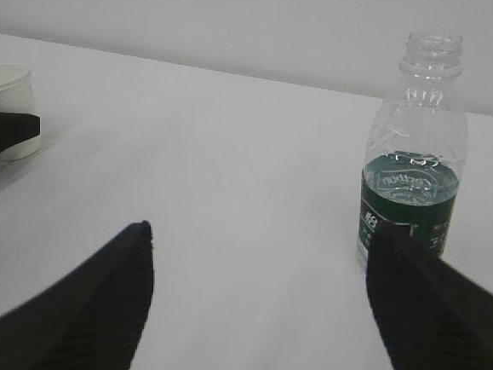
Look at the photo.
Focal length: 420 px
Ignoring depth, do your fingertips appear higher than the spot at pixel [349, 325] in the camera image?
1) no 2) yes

2

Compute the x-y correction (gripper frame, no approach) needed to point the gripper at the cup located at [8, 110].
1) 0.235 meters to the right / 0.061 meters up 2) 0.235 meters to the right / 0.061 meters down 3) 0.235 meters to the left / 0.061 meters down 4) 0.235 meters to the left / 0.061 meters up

3

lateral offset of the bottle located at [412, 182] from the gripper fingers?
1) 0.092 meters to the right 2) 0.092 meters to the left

1

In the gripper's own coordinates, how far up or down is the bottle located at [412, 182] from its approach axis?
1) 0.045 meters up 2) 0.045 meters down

2

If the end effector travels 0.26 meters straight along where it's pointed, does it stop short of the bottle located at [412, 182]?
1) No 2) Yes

1

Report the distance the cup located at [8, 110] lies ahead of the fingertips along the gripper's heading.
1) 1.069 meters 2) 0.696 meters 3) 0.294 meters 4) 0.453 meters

3

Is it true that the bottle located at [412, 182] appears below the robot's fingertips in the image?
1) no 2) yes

1

